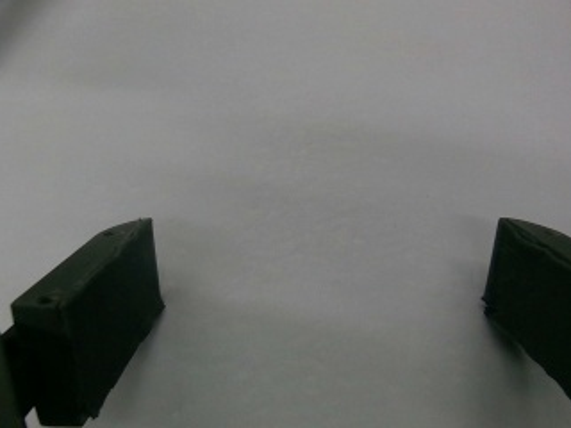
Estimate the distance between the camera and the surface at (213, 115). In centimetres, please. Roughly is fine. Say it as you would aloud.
Fourteen centimetres.
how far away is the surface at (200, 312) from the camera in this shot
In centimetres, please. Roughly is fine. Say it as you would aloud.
Nine centimetres.
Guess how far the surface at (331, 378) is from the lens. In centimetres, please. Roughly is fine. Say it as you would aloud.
Ten centimetres.
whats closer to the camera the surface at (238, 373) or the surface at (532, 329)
The surface at (532, 329).
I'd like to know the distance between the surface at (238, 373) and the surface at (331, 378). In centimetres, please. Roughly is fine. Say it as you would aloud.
Two centimetres.
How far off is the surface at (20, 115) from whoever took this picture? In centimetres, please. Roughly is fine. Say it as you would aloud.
Fourteen centimetres.
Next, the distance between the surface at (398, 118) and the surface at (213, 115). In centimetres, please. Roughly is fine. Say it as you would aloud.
Six centimetres.
